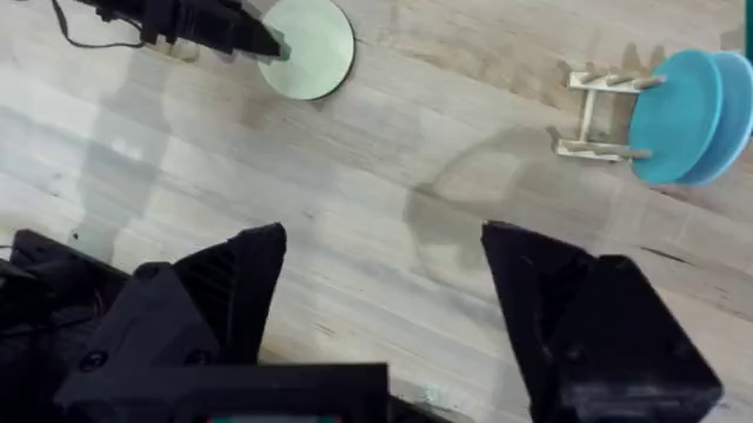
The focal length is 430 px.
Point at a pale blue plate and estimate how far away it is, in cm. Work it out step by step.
Pixel: (678, 106)
Edges: (654, 182), (698, 50)
Apparent size = sqrt((698 - 654)**2 + (182 - 50)**2) = 139 px
True size ~ 11.0 cm
Depth = focal length * true size / apparent size = 430 * 11.0 / 139 = 34.0 cm
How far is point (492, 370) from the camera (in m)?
0.497
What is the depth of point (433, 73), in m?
0.468
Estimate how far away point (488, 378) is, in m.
0.499
